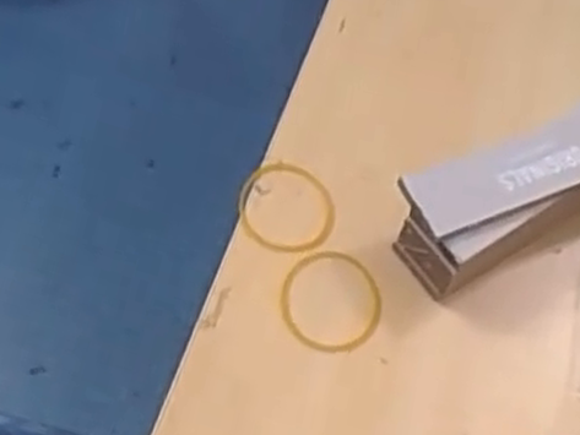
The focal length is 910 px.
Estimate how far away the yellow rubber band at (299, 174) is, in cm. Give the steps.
Edge pixels: (238, 208), (335, 208)
Real size ≈ 4.4 cm
Size in the image = 335 − 238 = 97 px
Distance from the camera = focal length × real size ÷ size in the image = 910 × 4.4 ÷ 97 = 41.3 cm
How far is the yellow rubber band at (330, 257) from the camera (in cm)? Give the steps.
Edge pixels: (330, 250), (330, 353)
Real size ≈ 4.4 cm
Size in the image = 353 − 250 = 103 px
Distance from the camera = focal length × real size ÷ size in the image = 910 × 4.4 ÷ 103 = 38.9 cm
